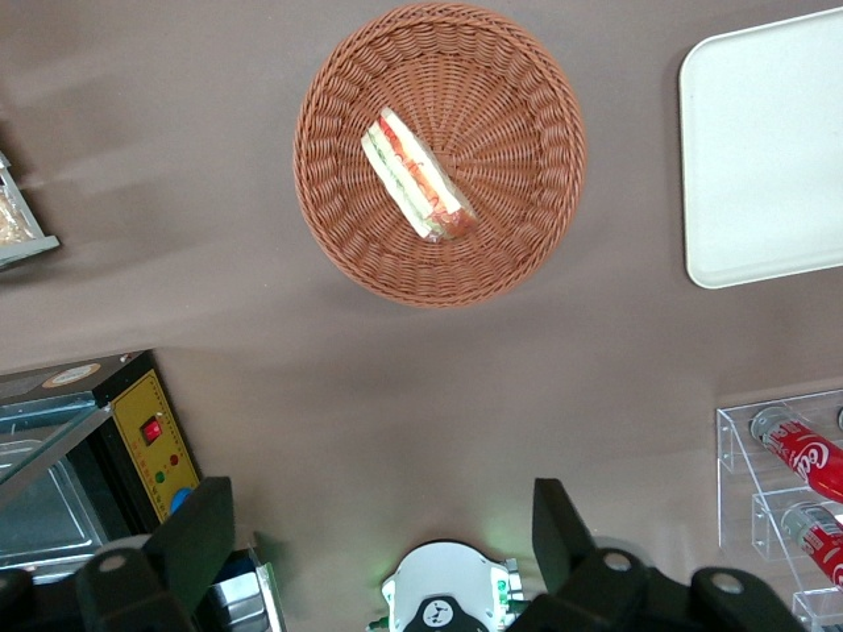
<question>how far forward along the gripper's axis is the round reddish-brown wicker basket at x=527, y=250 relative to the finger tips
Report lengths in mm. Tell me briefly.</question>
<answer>The round reddish-brown wicker basket: 401 mm.</answer>
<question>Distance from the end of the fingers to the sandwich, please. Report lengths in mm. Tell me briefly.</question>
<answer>361 mm away.</answer>
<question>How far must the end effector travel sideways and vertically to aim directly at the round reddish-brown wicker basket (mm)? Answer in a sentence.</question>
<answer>Go 125 mm to the right and 64 mm up.</answer>
